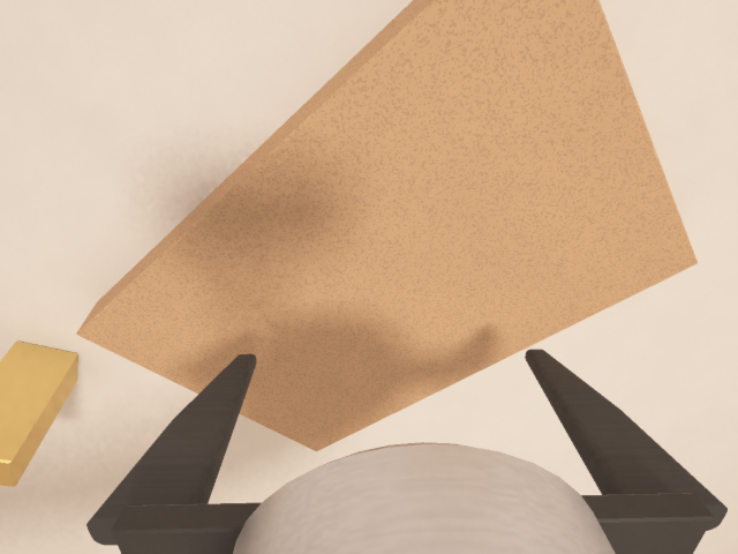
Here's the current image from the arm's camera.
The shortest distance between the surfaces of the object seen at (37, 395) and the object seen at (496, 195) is 3.9 centimeters.
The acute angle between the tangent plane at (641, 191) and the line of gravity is 90°.
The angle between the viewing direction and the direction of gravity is 40°.
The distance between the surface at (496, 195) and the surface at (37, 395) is 21.0 centimeters.
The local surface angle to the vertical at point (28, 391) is 0°.
